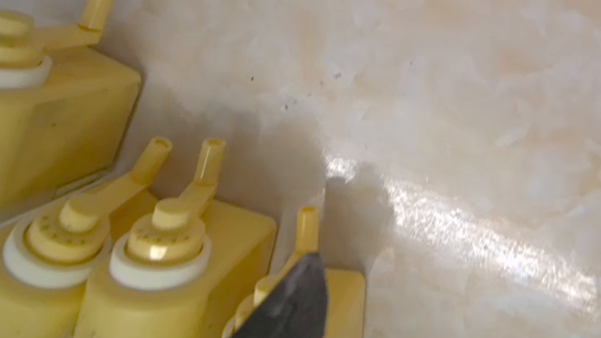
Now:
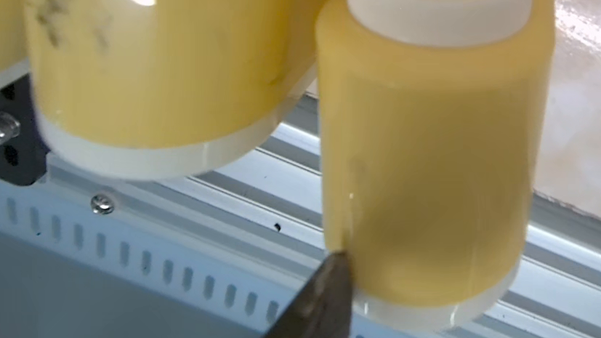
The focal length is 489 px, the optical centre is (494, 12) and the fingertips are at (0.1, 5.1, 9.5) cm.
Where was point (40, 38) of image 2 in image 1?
out of view
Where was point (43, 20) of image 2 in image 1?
out of view
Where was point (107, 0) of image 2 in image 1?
out of view
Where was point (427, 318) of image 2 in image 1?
out of view
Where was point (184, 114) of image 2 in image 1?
out of view
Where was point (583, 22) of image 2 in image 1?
[389, 328]
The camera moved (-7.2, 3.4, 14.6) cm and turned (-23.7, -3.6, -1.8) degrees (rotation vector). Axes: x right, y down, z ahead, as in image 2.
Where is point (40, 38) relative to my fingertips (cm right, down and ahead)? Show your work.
Match in image 1: out of view, so can't triangulate
Depth ≈ 8.2 cm
Right of the camera = (x − centre x) × depth ÷ focal length = (40 − 494) × 8.2 ÷ 489 = -7.6 cm
Down from the camera = (y − centre y) × depth ÷ focal length = (38 − 12) × 8.2 ÷ 489 = 0.4 cm
Offset = (right, down, depth) − fingertips = (-7.6, 0.4, 8.2) − (0.1, 5.1, 9.5) = (-7.7, -4.7, -1.3) cm
Is that point where the fingertips would close? no
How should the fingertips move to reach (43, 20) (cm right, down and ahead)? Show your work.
Match in image 1: out of view, so can't triangulate
Depth ≈ 8.0 cm
Right of the camera = (x − centre x) × depth ÷ focal length = (43 − 494) × 8.0 ÷ 489 = -7.4 cm
Down from the camera = (y − centre y) × depth ÷ focal length = (20 − 12) × 8.0 ÷ 489 = 0.1 cm
Offset = (right, down, depth) − fingertips = (-7.4, 0.1, 8.0) − (0.1, 5.1, 9.5) = (-7.5, -5.0, -1.5) cm
Is that point where the fingertips would close? no
